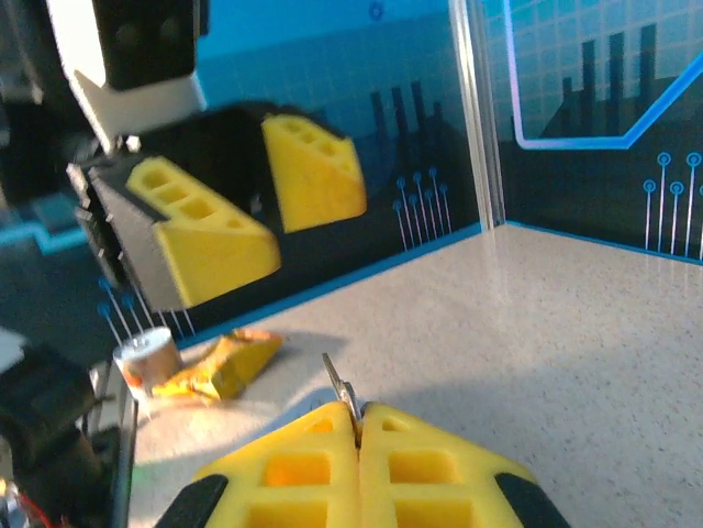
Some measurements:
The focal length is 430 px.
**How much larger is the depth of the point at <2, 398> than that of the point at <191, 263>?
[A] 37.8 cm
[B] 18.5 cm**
B

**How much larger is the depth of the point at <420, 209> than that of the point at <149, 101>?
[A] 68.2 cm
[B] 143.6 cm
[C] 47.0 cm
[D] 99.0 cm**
A

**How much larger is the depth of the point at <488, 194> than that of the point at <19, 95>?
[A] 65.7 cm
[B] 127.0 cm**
A

